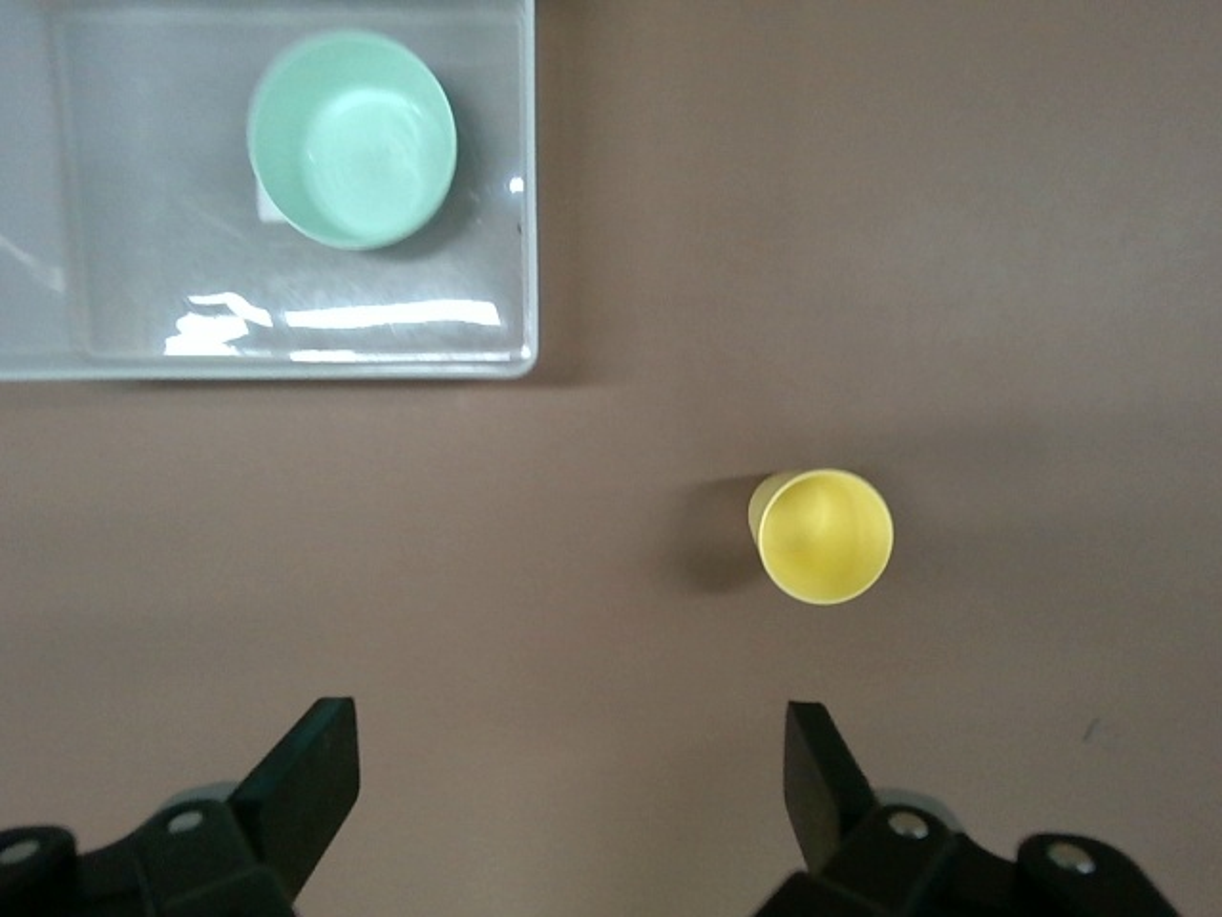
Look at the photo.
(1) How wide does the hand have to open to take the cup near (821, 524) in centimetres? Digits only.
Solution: 8.2
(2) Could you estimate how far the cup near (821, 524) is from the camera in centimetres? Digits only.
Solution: 48.0
